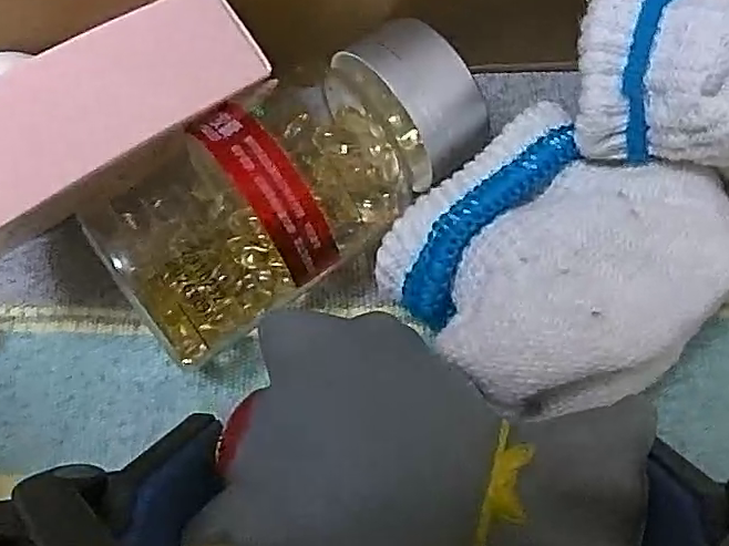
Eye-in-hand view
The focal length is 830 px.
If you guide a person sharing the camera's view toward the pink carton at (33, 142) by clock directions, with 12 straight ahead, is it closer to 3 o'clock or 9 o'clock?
9 o'clock
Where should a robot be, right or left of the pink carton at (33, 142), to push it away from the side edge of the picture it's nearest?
left
